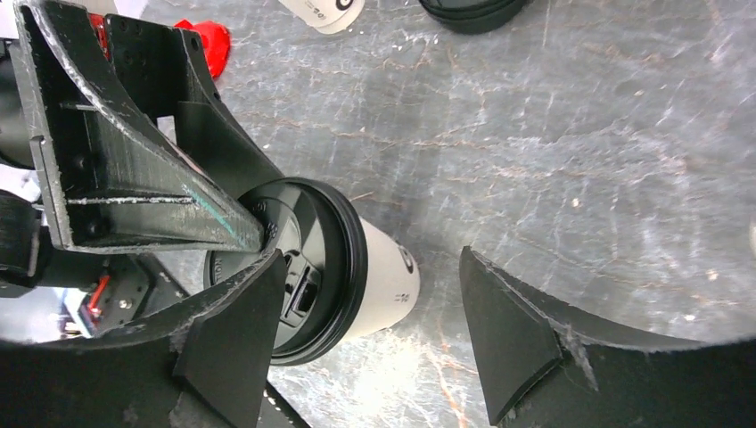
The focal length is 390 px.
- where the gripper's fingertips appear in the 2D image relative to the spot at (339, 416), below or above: above
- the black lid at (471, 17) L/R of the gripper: right
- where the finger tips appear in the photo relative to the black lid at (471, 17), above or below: below
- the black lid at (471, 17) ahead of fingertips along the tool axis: 19.1 centimetres
